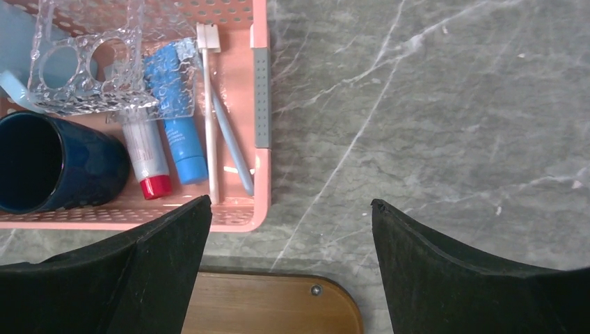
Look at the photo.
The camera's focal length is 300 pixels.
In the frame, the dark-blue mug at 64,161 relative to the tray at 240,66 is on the left.
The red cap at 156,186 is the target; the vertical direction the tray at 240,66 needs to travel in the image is down.
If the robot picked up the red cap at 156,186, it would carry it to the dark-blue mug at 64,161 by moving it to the left in the frame.
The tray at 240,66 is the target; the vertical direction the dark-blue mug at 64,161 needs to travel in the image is up.
